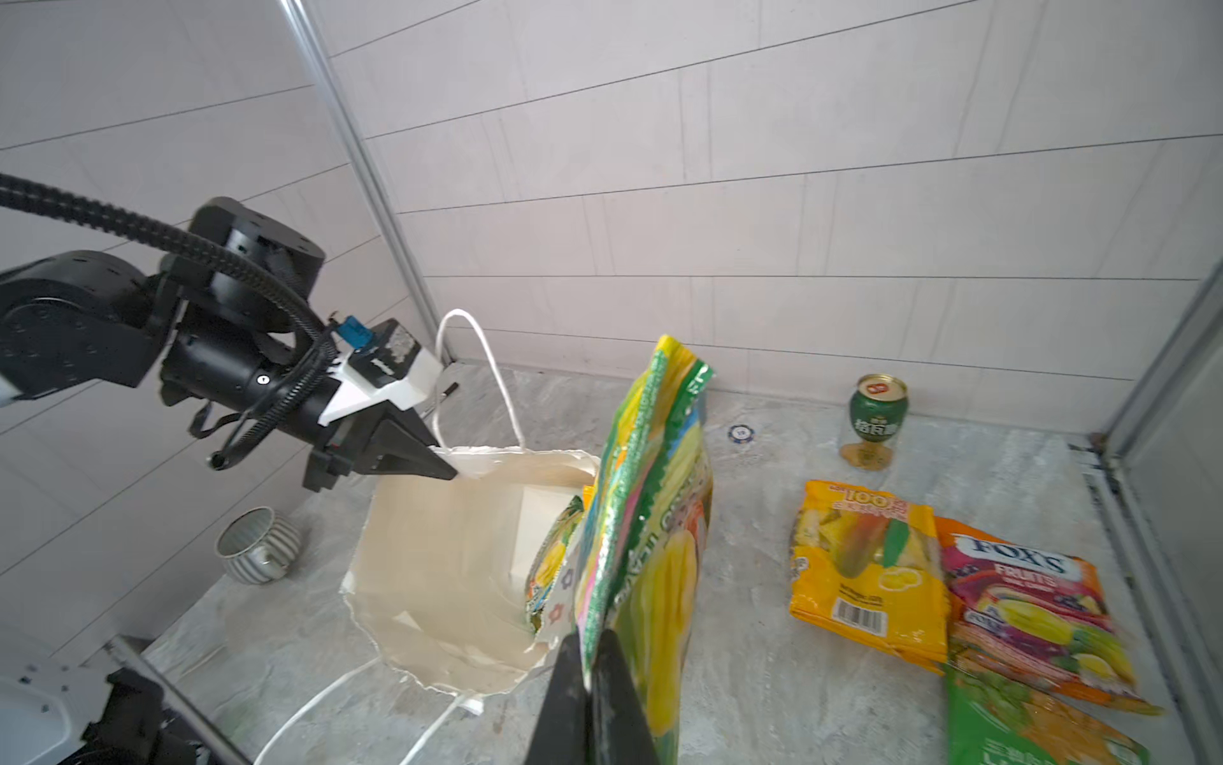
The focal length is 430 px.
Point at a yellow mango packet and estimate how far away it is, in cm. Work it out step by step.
Position in the image: (868, 588)
Edges: (856, 640), (898, 498)
Size in the image = sqrt((898 - 856)^2 + (640 - 498)^2) = 148 px
True size ≈ 15.8 cm
Distance from the camera = focal length * true size / size in the image = 430 * 15.8 / 148 = 45.9 cm
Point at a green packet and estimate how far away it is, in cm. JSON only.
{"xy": [1008, 723], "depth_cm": 35.3}
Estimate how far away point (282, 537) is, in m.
0.649
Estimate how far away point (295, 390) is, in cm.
27.5
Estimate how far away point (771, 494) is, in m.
0.591
